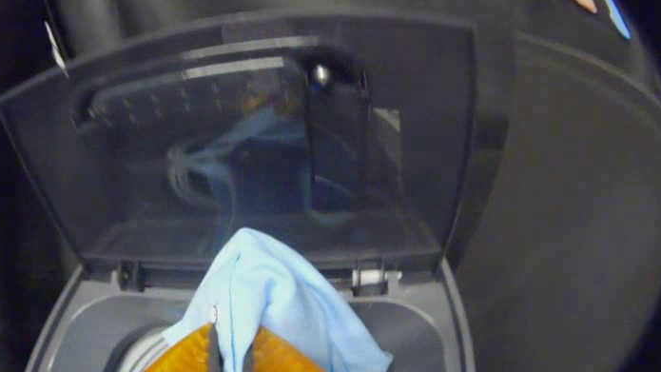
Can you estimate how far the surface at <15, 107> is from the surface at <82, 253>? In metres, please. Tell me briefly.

0.197 m

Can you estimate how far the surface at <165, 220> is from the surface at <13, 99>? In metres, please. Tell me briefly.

0.195 m

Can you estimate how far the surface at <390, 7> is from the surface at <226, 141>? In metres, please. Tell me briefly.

0.303 m

